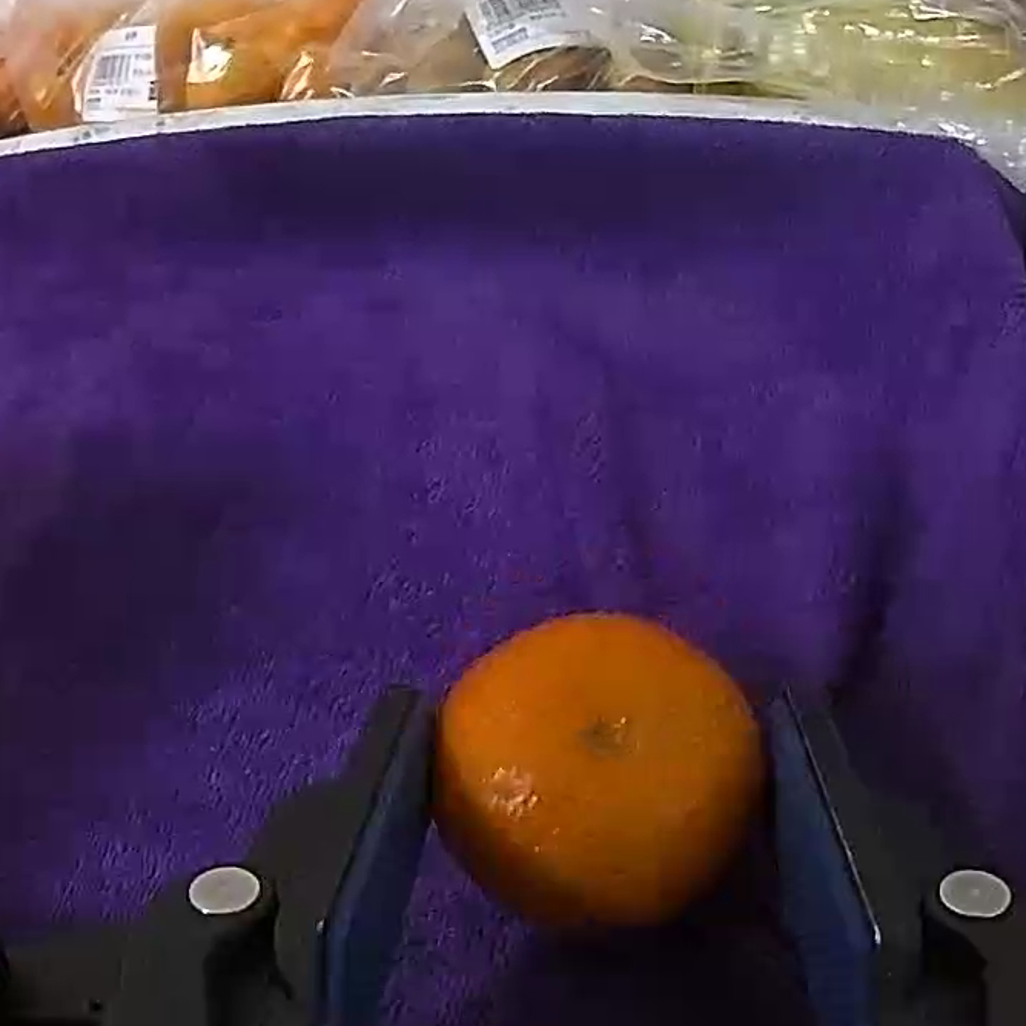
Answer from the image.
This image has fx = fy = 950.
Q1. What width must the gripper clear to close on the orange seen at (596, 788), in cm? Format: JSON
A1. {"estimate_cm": 3.8}

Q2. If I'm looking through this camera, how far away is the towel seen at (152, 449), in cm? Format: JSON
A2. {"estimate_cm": 19.3}

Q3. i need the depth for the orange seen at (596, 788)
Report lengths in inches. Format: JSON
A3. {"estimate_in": 3.9}

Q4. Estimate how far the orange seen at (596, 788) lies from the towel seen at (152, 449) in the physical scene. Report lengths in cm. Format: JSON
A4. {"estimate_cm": 14.2}

